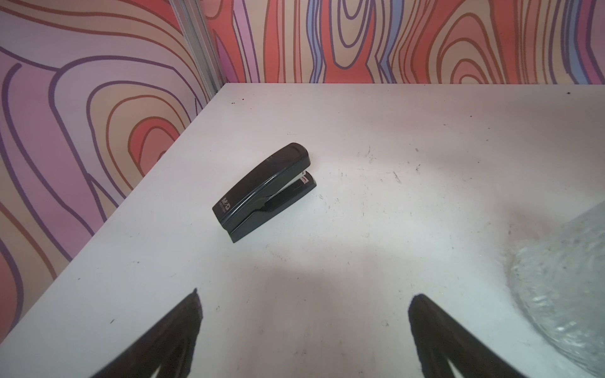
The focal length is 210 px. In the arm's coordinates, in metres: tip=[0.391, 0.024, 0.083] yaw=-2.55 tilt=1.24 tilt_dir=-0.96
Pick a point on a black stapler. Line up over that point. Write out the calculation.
Black stapler: pixel (276, 184)
Going straight down, the gripper lands at: (310, 341)
Offset right in the picture ~ -0.027 m
Offset up in the picture ~ 0.106 m
Picture right, in the arm's axes = (cos(yaw), sin(yaw)) = (cos(-2.55), sin(-2.55)) = (-0.830, -0.558)
Picture up, in the arm's axes = (-sin(yaw), cos(yaw)) = (0.558, -0.830)
Move = offset right * picture right + offset up * picture up = -0.027 * (-0.830, -0.558) + 0.106 * (0.558, -0.830) = (0.082, -0.073) m
Target = tip + move = (0.391, 0.024) + (0.082, -0.073) = (0.473, -0.049) m
Distance to move = sqrt(0.082**2 + (-0.073)**2) = 0.110 m
Lined up to begin with (within 0.02 m)? 0.110 >= 0.02, so no
